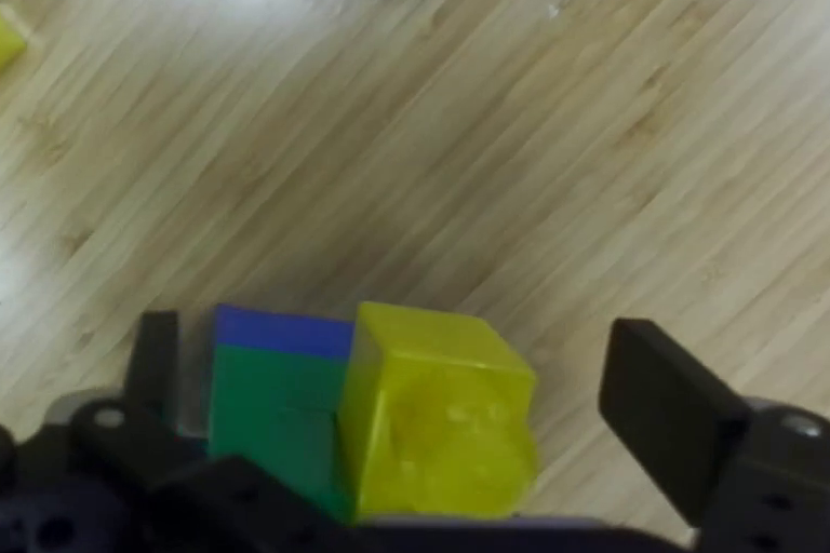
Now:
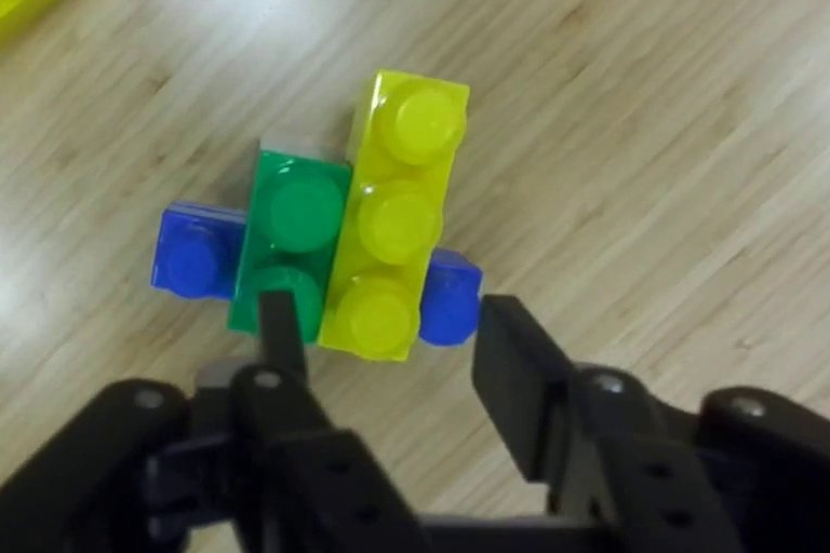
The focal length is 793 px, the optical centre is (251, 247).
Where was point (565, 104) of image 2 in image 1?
[629, 242]
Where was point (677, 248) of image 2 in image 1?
hidden
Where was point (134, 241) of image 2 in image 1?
hidden
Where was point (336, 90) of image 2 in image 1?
[319, 239]
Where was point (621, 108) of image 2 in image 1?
[705, 244]
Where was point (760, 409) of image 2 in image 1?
on the gripper
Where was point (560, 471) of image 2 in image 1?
on the gripper
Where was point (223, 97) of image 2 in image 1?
[165, 256]
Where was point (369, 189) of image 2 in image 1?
hidden
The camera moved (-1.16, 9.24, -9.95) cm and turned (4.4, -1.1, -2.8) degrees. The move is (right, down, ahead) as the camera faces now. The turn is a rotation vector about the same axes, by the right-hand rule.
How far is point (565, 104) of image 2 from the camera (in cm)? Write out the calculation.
Same point in image 1: (629, 242)
Lens distortion: small
With the camera's turn undone = (629, 242) rotated by (-4.4, 1.1, 2.8) degrees = (647, 322)
Shift in y = 322 - 104 = 218 px
Pixels from centre = 322 - 247 = 75 px
Depth = (focal length * move down - pixels from centre * move ahead) / shift = (793 * 9.24 - 75 * (-9.95)) / 218 = (7327.32 - (-746.25)) / 218 = 8073.57 / 218 = 37.0 cm
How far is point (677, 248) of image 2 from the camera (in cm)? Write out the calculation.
Same point in image 1: hidden, so can't triangulate
Estimated depth ~ 38.0 cm
